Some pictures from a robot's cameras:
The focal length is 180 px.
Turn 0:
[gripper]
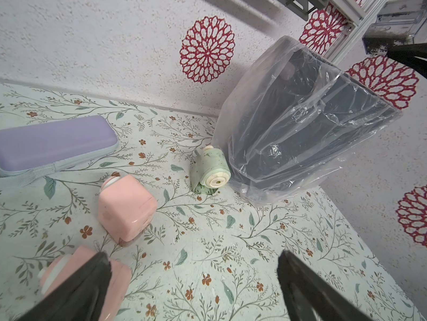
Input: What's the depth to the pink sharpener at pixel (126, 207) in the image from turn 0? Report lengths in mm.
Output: 217
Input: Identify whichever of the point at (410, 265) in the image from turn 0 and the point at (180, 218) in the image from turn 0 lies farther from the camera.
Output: point at (410, 265) in the image from turn 0
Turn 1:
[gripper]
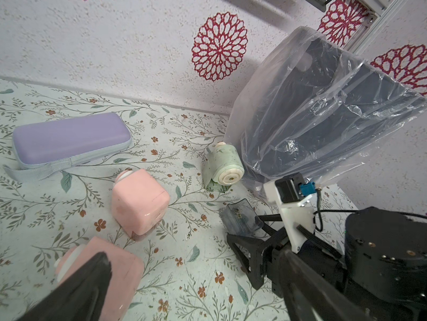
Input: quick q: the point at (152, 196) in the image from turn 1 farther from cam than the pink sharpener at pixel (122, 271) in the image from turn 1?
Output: yep
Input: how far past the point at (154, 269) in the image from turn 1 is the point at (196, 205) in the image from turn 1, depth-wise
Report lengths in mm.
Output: 93
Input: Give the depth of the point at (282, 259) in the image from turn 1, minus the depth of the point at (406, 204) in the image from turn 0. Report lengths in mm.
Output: -449
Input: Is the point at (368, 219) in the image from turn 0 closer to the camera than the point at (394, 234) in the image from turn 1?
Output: nope
